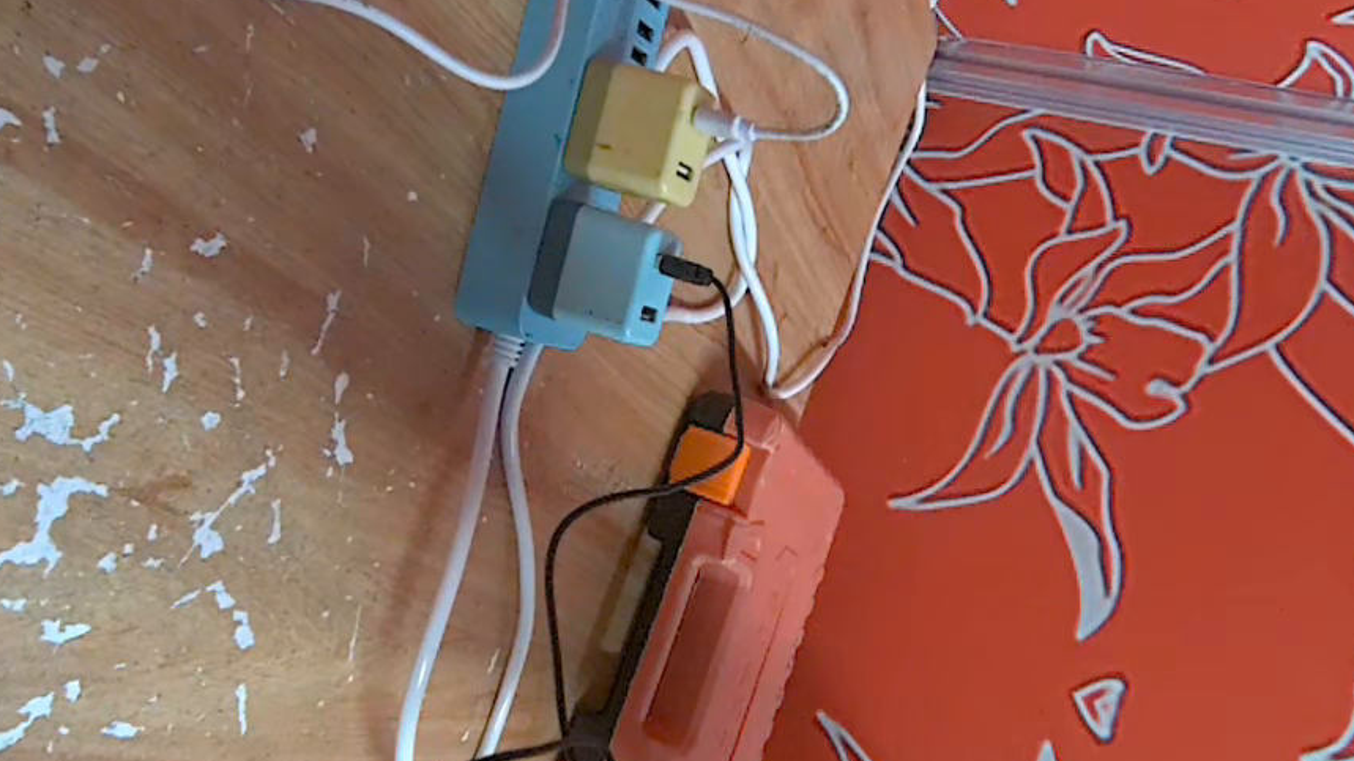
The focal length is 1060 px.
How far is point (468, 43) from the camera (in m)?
0.38
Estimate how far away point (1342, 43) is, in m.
0.75
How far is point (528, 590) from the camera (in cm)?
49.6
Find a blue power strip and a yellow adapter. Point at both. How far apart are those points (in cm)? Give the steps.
Blue power strip: pixel (613, 21), depth ≈ 39.6 cm
Yellow adapter: pixel (634, 139), depth ≈ 37.5 cm
Gap in the image plane ≈ 4.7 cm
Depth gap = 39.6 − 37.5 = 2.1 cm
Straight-line distance = √(gap in the image plane² + depth gap²) = √(4.7² + 2.1²) = 5.1 cm
